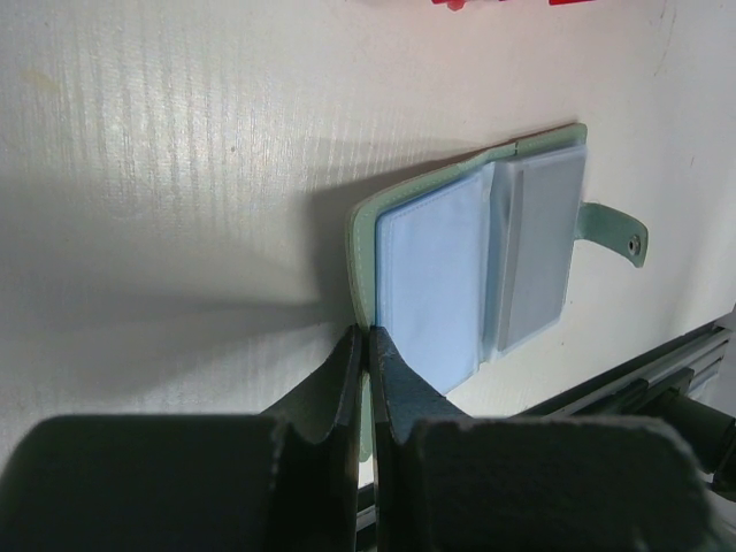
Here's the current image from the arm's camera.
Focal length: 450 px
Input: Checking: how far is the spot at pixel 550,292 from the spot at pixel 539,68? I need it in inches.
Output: 4.3
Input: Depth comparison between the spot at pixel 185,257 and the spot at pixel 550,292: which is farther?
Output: spot at pixel 550,292
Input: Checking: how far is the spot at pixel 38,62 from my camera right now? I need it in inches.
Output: 3.4
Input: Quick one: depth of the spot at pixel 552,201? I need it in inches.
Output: 8.1
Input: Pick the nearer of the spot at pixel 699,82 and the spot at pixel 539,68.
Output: spot at pixel 539,68
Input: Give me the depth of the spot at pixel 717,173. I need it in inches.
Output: 15.2
